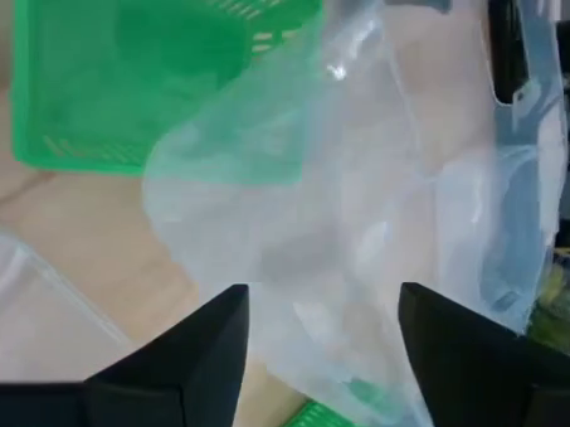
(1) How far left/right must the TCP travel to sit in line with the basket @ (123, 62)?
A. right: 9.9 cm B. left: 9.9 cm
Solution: B.
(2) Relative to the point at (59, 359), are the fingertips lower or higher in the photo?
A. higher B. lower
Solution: A.
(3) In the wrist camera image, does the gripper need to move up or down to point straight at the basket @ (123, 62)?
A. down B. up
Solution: B.
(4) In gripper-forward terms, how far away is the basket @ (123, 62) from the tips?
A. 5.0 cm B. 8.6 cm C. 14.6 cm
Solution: C.
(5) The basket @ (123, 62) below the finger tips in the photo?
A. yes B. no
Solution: B.
